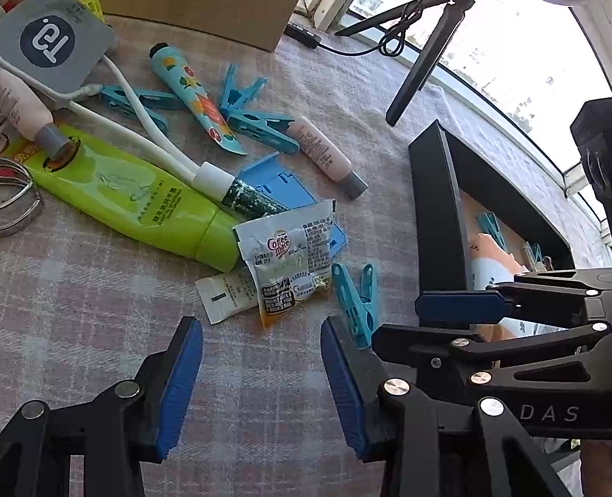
Input: Is the black container in excess of 200 millimetres from the lens?
Output: yes
Input: Can you see a blue clothespin?
Output: yes
Input: Locate a grey pouch with one point.
Output: (x=52, y=40)
Input: distance from camera to the spot at (x=93, y=122)? (Unit: millimeters) Leave out the unit.
Output: 147
Input: which one closer to camera, the spot at (x=377, y=74) or the spot at (x=524, y=127)?
Output: spot at (x=377, y=74)
